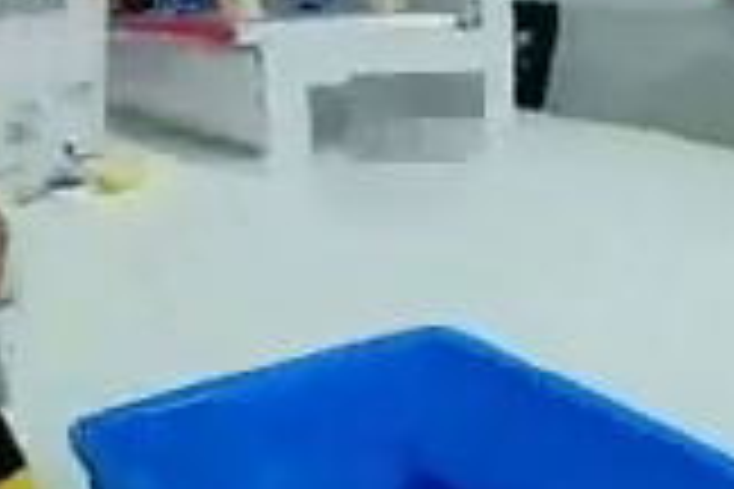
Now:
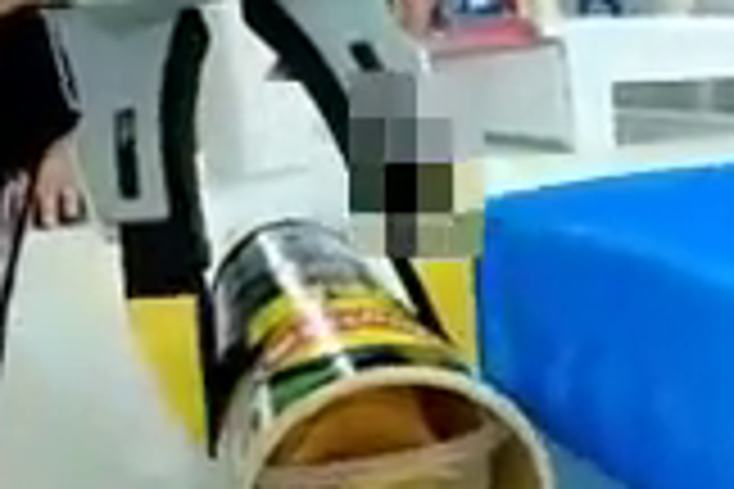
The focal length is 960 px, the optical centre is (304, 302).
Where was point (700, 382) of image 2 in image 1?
out of view
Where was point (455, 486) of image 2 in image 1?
out of view
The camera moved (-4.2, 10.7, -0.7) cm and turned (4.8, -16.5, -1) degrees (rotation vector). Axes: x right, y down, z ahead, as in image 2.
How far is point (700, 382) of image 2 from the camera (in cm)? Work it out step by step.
In image 1: out of view, so can't triangulate
Depth ≈ 21.9 cm
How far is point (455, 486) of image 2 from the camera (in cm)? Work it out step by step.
In image 1: out of view, so can't triangulate
Depth ≈ 20.8 cm
